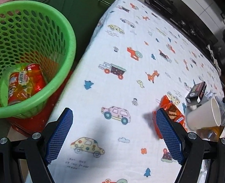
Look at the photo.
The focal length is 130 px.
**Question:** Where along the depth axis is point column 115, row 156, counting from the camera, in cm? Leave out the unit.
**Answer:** 18.3

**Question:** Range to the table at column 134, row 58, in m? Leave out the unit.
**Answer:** 0.290

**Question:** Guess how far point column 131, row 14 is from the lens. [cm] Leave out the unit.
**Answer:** 38.6

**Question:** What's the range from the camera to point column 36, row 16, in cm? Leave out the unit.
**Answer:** 23.1

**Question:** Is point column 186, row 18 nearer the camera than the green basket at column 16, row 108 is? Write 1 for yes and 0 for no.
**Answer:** 0

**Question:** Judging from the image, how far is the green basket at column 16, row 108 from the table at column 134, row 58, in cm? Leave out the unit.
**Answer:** 25.8

